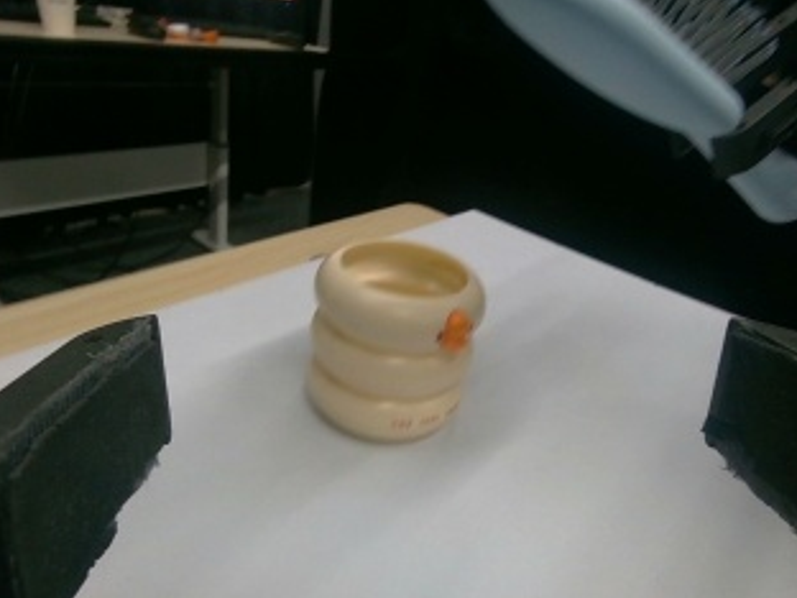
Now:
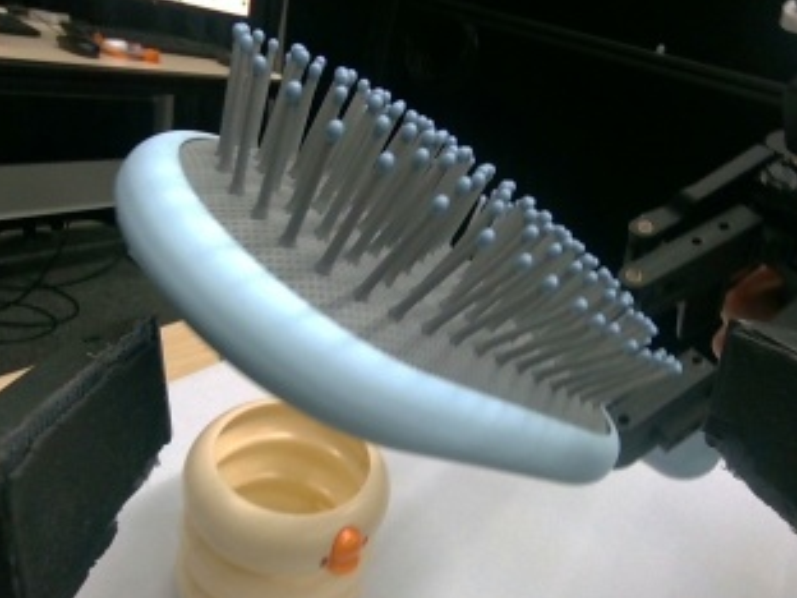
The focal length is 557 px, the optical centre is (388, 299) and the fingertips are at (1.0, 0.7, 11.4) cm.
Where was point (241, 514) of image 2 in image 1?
[369, 299]
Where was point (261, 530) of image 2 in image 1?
[388, 308]
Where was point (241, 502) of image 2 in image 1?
[368, 291]
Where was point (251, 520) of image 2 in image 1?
[378, 301]
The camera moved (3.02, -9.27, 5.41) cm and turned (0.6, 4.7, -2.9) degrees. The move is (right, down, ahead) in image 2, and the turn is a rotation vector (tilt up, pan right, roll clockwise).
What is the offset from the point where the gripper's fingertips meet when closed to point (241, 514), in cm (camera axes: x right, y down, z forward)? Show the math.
Same point in image 1: (369, 299)
Lens distortion: small
Without the rotation = (369, 299) rotated by (-0.6, -4.7, 2.9) degrees = (323, 303)
Disparity in y = 303 - 514 = -211 px
Pixels from centre = 303 - 299 = 4 px
Depth = (focal length * move down - pixels from centre * move ahead) / disparity = (557 * (-9.27) - 4 * 5.41) / (-211) = (-5163.39 - 21.64) / (-211) = -5185.03 / (-211) = 24.6 cm
Right of the camera = (x - centre x) * depth / focal length = (241 - 388) * 24.6 / 557 = -6.5 cm
Down from the camera = (y - centre y) * depth / focal length = (514 - 299) * 24.6 / 557 = 9.5 cm
From the fingertips = (right, down, depth) - fingertips = (-6.5, 9.5, 24.6) - (1.0, 0.7, 11.4) = (-7.5, 8.8, 13.2) cm
Between the fingers? no
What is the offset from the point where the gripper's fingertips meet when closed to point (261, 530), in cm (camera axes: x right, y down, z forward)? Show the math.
Same point in image 1: (388, 308)
Lens distortion: small
Without the rotation = (388, 308) rotated by (-0.6, -4.7, 2.9) degrees = (342, 313)
Disparity in y = 313 - 530 = -217 px
Pixels from centre = 313 - 299 = 14 px
Depth = (focal length * move down - pixels from centre * move ahead) / disparity = (557 * (-9.27) - 14 * 5.41) / (-217) = (-5163.39 - 75.74) / (-217) = -5239.13 / (-217) = 24.1 cm
Right of the camera = (x - centre x) * depth / focal length = (261 - 388) * 24.1 / 557 = -5.5 cm
Down from the camera = (y - centre y) * depth / focal length = (530 - 299) * 24.1 / 557 = 10.0 cm
From the fingertips = (right, down, depth) - fingertips = (-5.5, 10.0, 24.1) - (1.0, 0.7, 11.4) = (-6.5, 9.3, 12.7) cm
Between the fingers? no
